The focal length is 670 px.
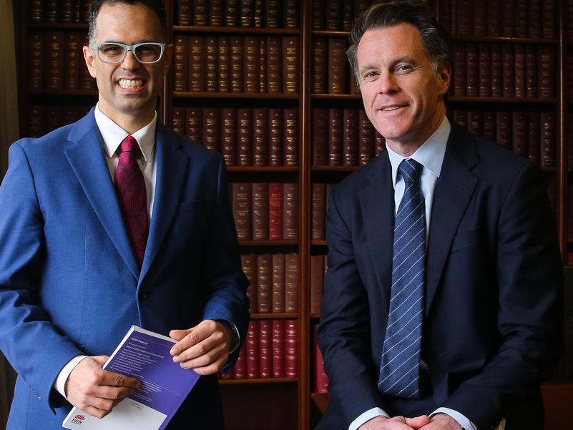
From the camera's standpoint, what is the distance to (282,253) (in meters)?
3.52

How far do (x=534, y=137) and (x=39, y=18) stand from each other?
2.55 m

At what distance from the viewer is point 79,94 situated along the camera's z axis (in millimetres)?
3238

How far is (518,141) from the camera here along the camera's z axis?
11.6ft

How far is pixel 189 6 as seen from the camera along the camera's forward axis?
131 inches

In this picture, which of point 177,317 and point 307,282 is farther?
point 307,282

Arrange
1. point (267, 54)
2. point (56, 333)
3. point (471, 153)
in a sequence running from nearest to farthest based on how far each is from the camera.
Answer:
point (56, 333)
point (471, 153)
point (267, 54)

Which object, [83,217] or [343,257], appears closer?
[83,217]

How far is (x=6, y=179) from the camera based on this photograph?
141 cm

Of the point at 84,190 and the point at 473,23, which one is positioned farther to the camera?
the point at 473,23

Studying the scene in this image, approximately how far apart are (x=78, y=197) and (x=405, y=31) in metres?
0.82

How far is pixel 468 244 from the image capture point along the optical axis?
58.0 inches

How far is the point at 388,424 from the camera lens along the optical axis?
52.3 inches

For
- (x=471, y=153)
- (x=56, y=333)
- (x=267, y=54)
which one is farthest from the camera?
(x=267, y=54)

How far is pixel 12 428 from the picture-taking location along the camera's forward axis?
137cm

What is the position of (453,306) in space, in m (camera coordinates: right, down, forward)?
(0.37, 0.20, 1.47)

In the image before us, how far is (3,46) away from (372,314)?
1.86 metres

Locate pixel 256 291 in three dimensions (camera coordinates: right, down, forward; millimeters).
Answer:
(-153, 390, 3404)

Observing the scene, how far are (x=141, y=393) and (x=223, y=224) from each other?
17.1 inches

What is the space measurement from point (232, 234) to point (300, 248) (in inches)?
72.2

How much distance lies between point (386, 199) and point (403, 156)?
4.4 inches

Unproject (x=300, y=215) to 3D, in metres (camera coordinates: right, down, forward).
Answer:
(0.07, 0.00, 3.41)

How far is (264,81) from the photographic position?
134 inches
